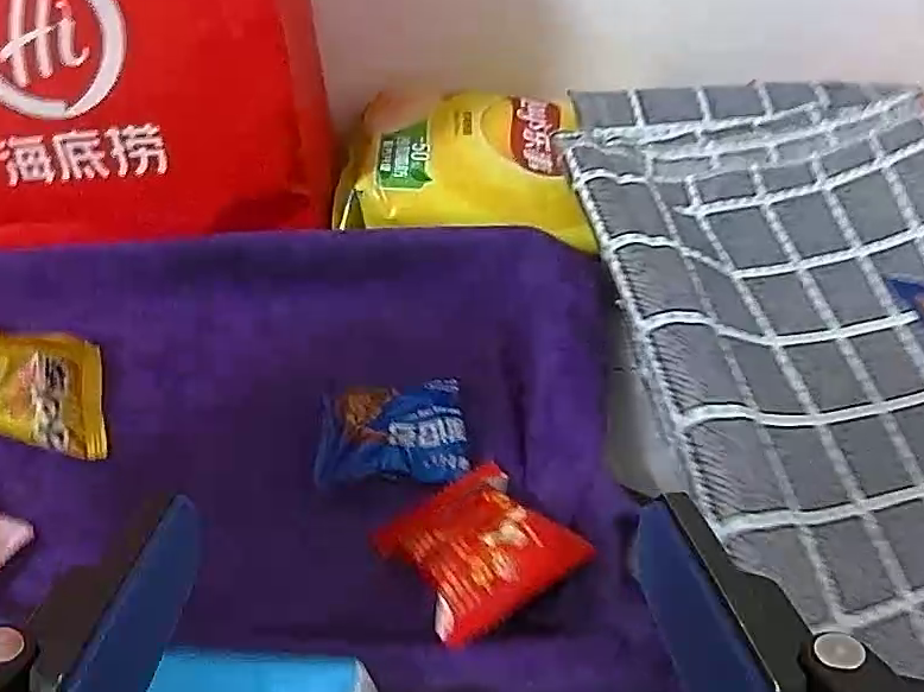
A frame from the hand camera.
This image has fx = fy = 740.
**Question:** I need the actual distance from the red candy at 486,550 to the grey checked cloth at 757,217, not the on-screen one. Measure in centimeters.
**Answer:** roughly 22.5 centimeters

**Question:** How far away from the viewer does the grey checked cloth sit in centimeters?
**Answer:** Around 34.1 centimeters.

**Question:** what is distance between the yellow chip bag at 466,158 and the blue packet at 380,432
Measure in centimeters.
**Answer:** It's about 15.7 centimeters.

**Question:** Please tell me how long the blue packet at 380,432 is. Measure in centimeters.
**Answer:** 5.8 centimeters or so.

